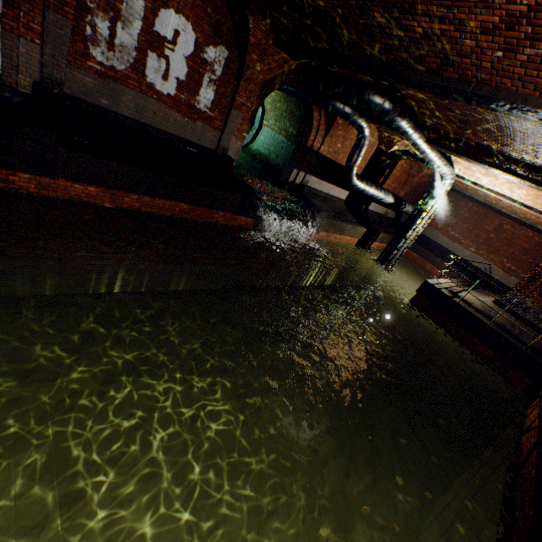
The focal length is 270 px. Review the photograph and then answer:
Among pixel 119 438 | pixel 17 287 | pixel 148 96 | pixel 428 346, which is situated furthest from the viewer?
pixel 428 346

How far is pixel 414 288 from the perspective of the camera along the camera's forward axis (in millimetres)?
21484

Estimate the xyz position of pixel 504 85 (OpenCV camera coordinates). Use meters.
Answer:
(3.61, -2.86, 4.20)

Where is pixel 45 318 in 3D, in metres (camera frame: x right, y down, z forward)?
(-6.29, 1.33, 7.55)

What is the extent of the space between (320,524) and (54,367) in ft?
25.9

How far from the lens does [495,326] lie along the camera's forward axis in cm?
1063

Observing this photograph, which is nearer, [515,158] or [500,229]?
[515,158]

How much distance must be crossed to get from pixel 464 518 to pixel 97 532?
654cm

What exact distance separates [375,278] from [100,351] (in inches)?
534

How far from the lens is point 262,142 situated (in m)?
15.7

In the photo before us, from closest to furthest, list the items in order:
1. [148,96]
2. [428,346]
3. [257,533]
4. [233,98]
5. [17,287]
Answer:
[257,533]
[17,287]
[148,96]
[233,98]
[428,346]

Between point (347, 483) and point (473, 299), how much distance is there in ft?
30.4

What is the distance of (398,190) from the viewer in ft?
65.0

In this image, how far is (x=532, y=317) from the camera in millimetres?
11125

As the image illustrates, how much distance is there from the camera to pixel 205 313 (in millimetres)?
10875

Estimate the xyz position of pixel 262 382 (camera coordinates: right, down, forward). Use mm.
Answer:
(-331, 4148, 10094)

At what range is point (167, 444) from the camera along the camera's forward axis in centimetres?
705

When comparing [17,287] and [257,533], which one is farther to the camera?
[17,287]

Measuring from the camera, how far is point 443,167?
11805mm

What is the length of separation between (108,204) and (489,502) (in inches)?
440

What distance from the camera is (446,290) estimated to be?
39.5 ft

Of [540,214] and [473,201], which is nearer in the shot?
[540,214]

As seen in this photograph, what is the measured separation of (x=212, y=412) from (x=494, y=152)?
37.0 ft
